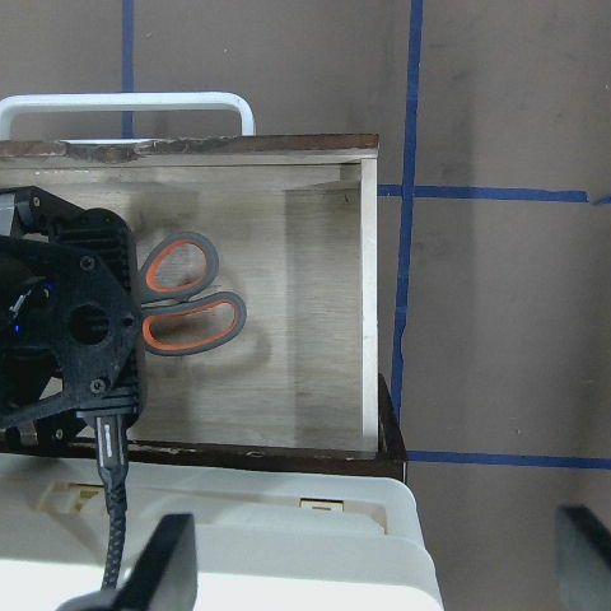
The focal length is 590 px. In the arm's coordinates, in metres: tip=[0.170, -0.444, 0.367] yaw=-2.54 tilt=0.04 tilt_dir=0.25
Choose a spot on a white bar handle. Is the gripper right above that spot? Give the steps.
White bar handle: pixel (0, 113)
Going straight down, the gripper lands at: (360, 375)
Offset right in the picture ≈ -0.254 m
Offset up in the picture ≈ 0.181 m
Picture right, in the arm's axes = (cos(yaw), sin(yaw)) = (cos(-2.54), sin(-2.54)) = (-0.824, -0.566)
Picture up, in the arm's axes = (-sin(yaw), cos(yaw)) = (0.566, -0.824)
Move = offset right · picture right + offset up · picture up = -0.254 · (-0.824, -0.566) + 0.181 · (0.566, -0.824) = (0.312, -0.005) m
New position = tip + move = (0.170, -0.444) + (0.312, -0.005) = (0.482, -0.449) m
Length of the move = √(0.312² + (-0.005)²) = 0.312 m
Lined up (within 0.02 m)? 0.312 ≥ 0.02, so no
